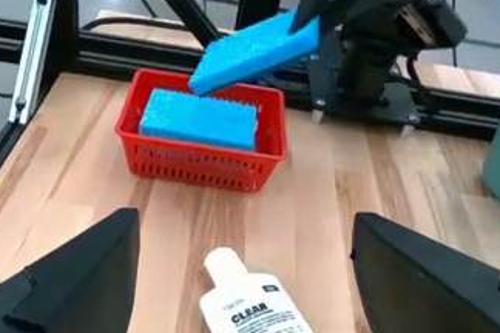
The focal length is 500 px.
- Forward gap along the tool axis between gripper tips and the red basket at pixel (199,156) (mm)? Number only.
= 322
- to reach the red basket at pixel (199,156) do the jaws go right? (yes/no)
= no
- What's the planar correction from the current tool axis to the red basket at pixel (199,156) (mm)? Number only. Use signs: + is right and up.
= (-11, -111)
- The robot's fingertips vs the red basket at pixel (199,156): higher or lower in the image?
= lower
